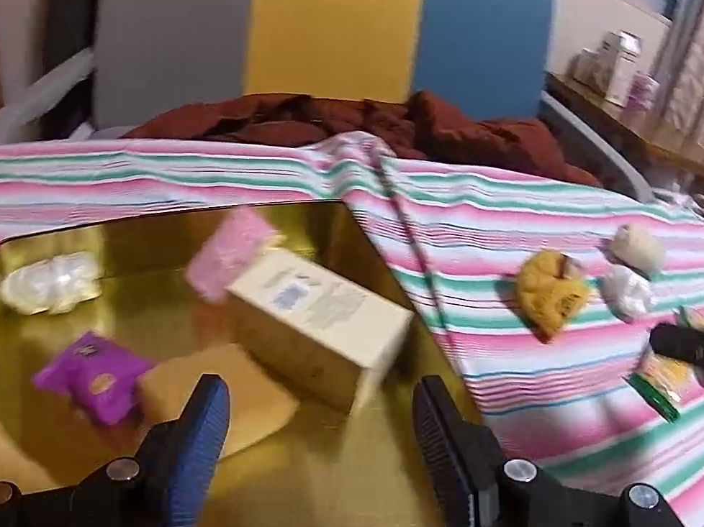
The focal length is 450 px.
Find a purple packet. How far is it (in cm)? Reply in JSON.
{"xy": [93, 375], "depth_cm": 22.9}
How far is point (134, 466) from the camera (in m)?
0.077
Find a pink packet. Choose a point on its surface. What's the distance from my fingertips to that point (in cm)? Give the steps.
Where the fingertips would meet: at (319, 379), depth ≈ 13.1 cm
Pink packet: at (233, 249), depth ≈ 29.4 cm
Ahead = object depth - fingertip depth = 29.4 - 13.1 = 16.3 cm
Right of the fingertips ≈ -5.8 cm
Down from the fingertips ≈ -4.4 cm
Total distance = √(ahead² + right² + down²) = √(16.3² + (-5.8)² + (-4.4)²) = 17.9 cm
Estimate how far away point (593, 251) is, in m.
0.454
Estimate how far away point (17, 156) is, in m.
0.479
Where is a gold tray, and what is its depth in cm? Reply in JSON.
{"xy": [330, 519], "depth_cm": 21.5}
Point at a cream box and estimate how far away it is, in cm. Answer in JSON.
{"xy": [319, 325], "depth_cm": 24.7}
